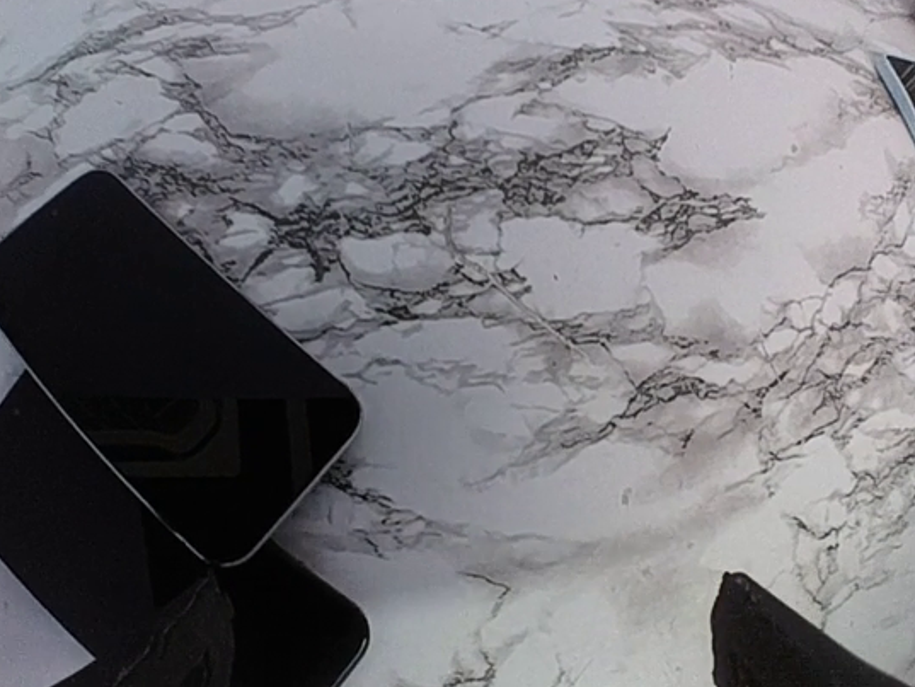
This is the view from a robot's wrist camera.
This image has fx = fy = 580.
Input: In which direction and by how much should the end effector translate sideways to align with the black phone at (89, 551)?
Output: Left by 120 millimeters.
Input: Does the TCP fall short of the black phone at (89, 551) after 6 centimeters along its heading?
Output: No.
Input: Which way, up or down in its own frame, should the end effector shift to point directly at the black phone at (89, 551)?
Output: Down.
